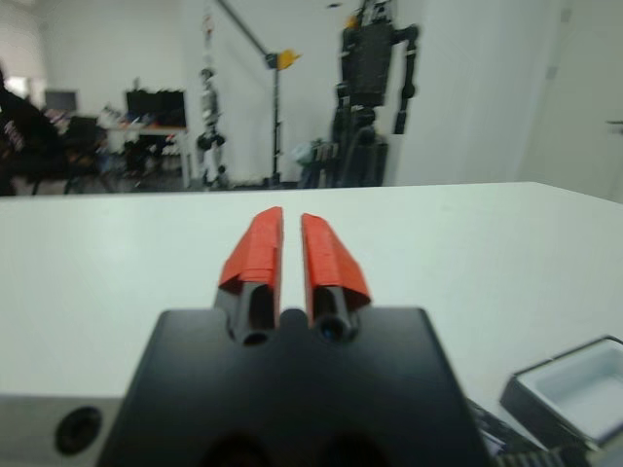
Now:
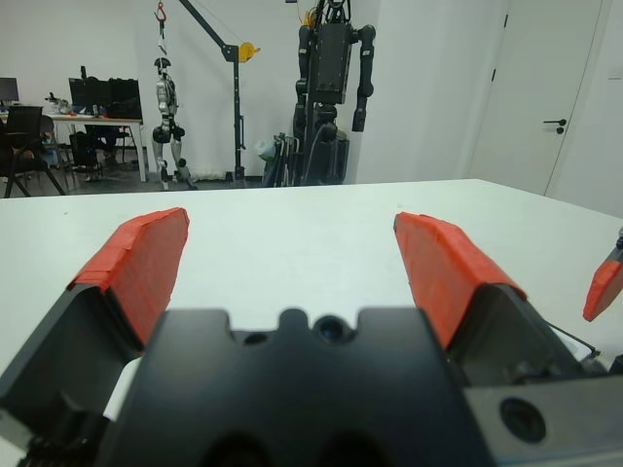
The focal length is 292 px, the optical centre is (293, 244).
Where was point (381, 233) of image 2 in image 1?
[420, 236]
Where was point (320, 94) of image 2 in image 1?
[360, 97]
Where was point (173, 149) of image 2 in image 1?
[214, 156]
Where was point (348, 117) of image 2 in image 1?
[389, 119]
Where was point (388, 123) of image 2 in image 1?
[432, 125]
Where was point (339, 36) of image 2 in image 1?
[381, 37]
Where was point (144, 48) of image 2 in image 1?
[191, 59]
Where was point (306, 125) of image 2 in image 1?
[344, 129]
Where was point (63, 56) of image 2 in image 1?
[121, 69]
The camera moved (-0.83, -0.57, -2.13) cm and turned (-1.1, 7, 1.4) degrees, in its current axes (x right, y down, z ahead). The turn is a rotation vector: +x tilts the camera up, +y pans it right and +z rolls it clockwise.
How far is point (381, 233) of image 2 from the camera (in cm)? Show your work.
Same point in image 1: (420, 236)
Lens distortion: small
With the camera's turn undone = (420, 236) rotated by (1.1, -7, -1.4) degrees = (379, 228)
Shift in y = 228 − 233 = -5 px, too small to triangulate
Estimated depth ≈ 47.1 cm
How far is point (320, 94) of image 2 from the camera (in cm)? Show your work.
Same point in image 1: (360, 97)
Lens distortion: small
With the camera's turn undone = (360, 97) rotated by (1.1, -7, -1.4) degrees = (320, 92)
Shift in y = 92 − 94 = -2 px, too small to triangulate
Estimated depth ≈ 212.5 cm
